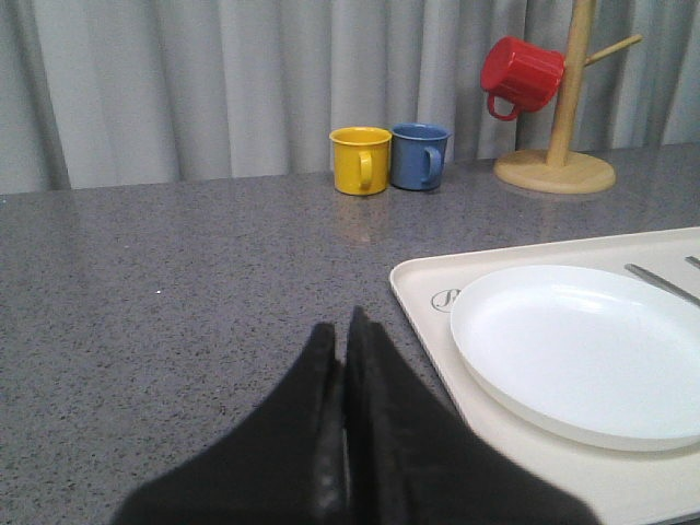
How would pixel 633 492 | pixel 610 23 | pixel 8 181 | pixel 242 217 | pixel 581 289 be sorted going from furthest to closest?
pixel 610 23 → pixel 8 181 → pixel 242 217 → pixel 581 289 → pixel 633 492

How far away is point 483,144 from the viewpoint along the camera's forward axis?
79.0 cm

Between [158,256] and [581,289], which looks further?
[158,256]

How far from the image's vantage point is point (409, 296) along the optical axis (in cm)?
44.5

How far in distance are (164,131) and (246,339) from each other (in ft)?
1.27

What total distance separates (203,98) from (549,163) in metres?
0.46

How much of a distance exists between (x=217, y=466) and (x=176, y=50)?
67.3 cm

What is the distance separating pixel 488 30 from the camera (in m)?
0.73

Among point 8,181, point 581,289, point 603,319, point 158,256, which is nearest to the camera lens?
point 603,319

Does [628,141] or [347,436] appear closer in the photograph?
[347,436]

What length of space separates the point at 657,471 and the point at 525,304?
6.35 inches

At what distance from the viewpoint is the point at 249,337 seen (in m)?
0.40

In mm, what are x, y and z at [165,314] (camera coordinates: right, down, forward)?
(-147, 61, 427)

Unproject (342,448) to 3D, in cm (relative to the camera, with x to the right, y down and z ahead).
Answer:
(-0.1, 3.3, 8.4)

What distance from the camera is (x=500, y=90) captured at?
637mm

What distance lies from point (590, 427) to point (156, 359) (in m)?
0.28

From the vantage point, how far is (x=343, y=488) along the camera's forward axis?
7.5 cm

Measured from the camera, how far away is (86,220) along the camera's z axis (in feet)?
1.96

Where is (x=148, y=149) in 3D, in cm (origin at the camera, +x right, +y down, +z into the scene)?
(-25.7, -11.3, 68.3)

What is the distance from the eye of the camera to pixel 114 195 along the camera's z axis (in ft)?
2.19

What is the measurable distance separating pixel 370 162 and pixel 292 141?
0.15 meters

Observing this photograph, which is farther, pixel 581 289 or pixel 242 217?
pixel 242 217

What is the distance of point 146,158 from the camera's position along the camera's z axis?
68.7cm
